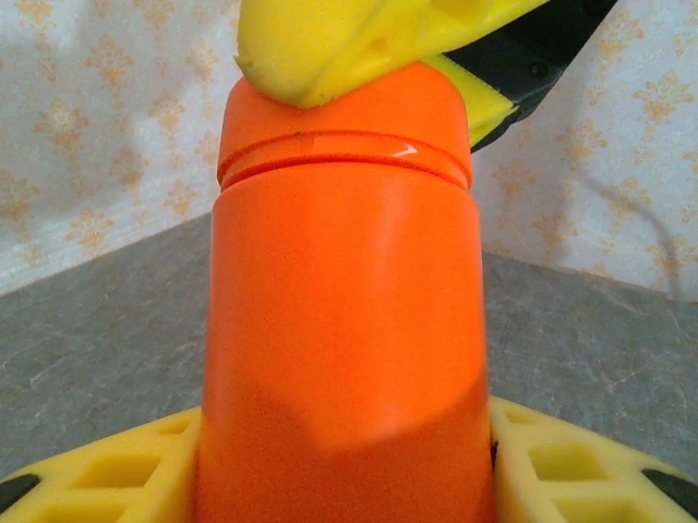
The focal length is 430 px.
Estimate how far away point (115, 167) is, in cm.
53.2
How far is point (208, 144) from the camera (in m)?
0.66
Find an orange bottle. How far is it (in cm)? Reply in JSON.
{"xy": [345, 371], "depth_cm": 5.8}
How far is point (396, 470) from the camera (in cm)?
5.7
